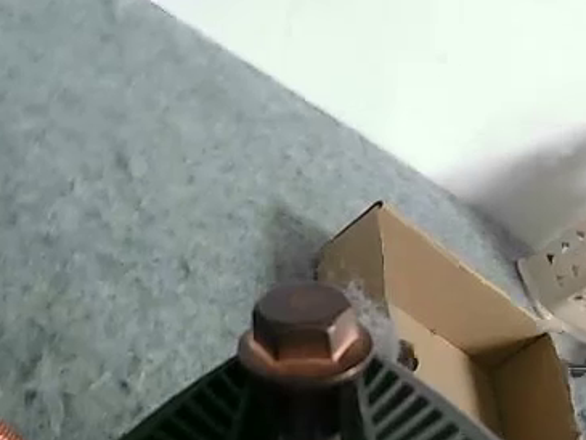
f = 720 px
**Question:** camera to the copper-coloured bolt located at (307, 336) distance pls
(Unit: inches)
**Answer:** 4.2in.

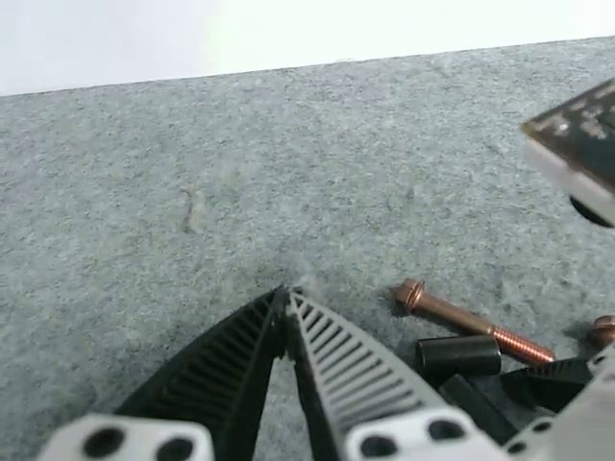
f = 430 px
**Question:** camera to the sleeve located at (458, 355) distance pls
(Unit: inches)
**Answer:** 7.4in.

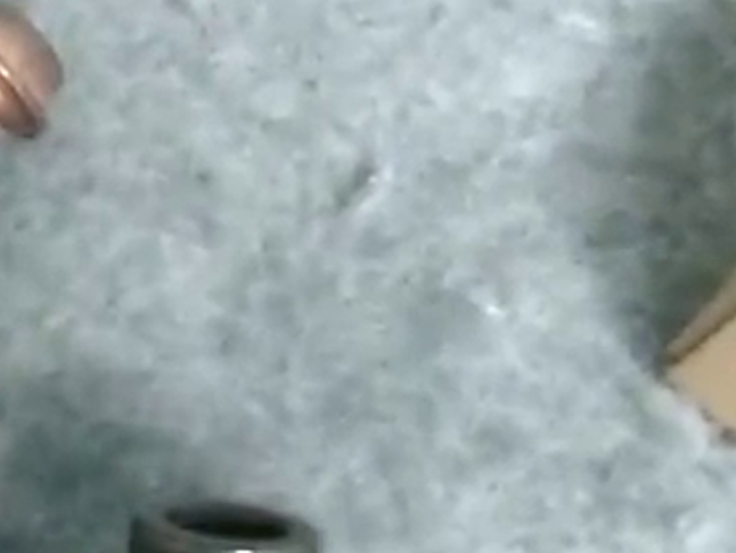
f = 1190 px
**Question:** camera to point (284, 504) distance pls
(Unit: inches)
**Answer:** 6.1in.

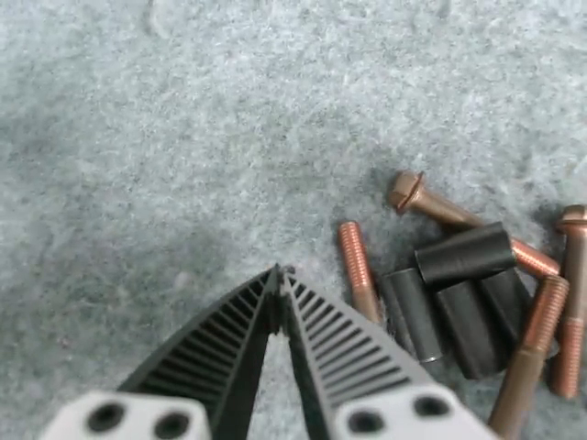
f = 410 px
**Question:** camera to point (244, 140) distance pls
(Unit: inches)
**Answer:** 7.3in.

